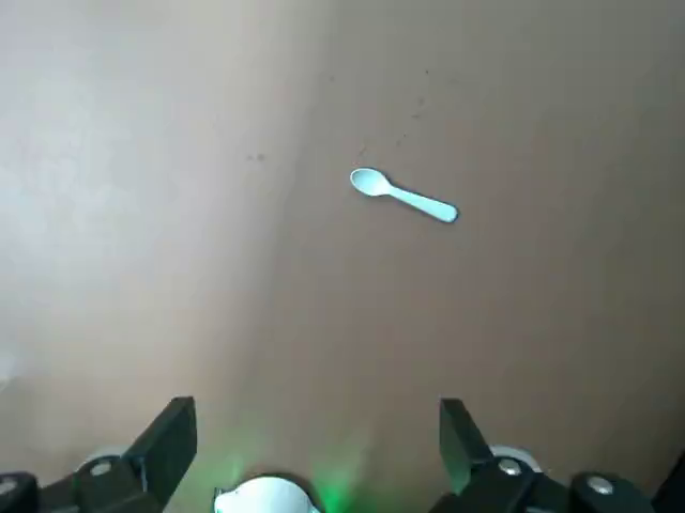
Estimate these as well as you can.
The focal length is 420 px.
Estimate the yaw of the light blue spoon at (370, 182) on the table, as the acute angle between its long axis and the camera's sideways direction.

25 deg.

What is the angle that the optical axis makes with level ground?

73 deg.

